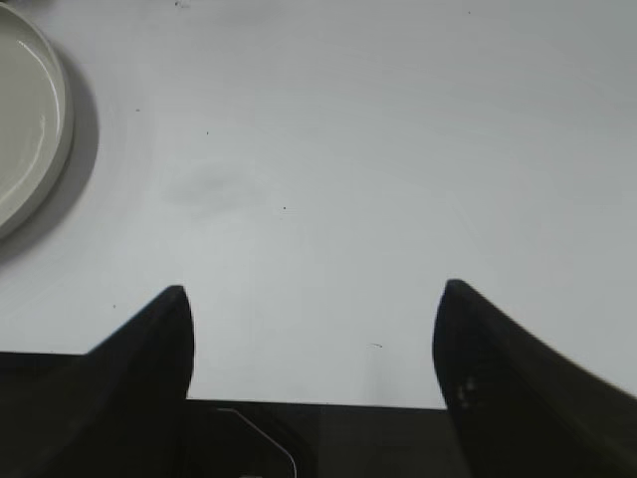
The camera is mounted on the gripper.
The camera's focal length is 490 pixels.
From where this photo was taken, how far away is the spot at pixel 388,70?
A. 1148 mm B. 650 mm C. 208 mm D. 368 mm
D
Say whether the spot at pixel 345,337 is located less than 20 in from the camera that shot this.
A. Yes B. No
A
